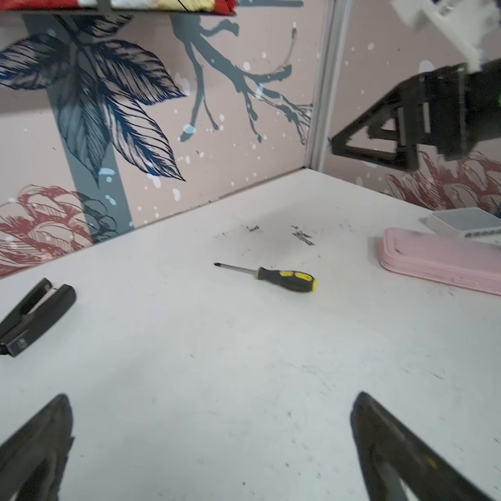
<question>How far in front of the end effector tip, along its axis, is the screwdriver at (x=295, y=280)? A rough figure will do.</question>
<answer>0.27 metres</answer>
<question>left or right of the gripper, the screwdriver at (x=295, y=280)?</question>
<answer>right</answer>
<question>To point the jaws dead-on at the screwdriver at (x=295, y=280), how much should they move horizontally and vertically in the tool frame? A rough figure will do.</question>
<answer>right 0.13 metres / down 0.13 metres</answer>
